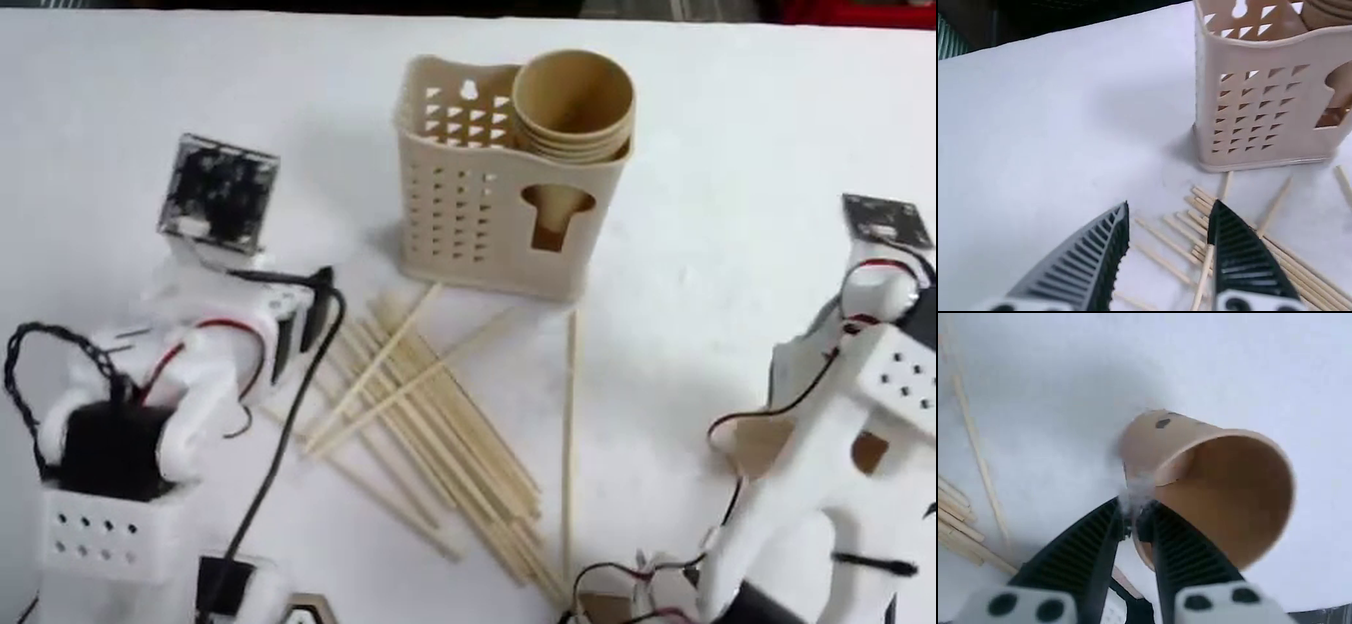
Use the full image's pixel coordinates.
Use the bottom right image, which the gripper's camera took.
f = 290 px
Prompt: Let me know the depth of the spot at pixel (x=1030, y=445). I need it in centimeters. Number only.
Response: 22

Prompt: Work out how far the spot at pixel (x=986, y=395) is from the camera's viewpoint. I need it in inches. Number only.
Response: 8

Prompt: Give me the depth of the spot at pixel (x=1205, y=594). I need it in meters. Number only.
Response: 0.08

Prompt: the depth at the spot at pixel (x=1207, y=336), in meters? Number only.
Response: 0.19

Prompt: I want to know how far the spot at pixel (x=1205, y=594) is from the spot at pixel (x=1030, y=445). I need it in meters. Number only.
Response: 0.18

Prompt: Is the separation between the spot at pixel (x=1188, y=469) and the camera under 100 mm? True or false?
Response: false

